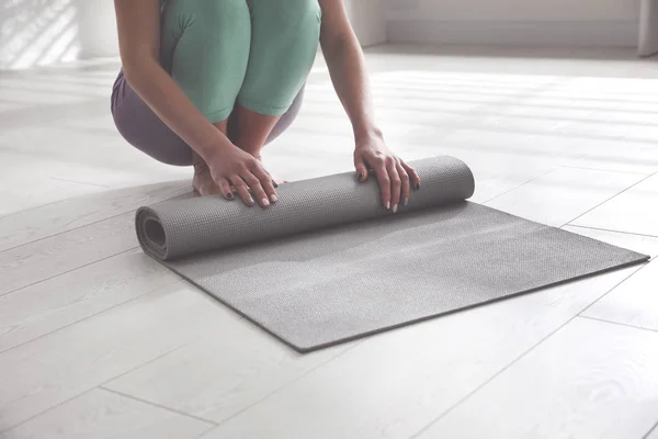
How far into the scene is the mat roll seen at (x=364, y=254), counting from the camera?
2.295 metres
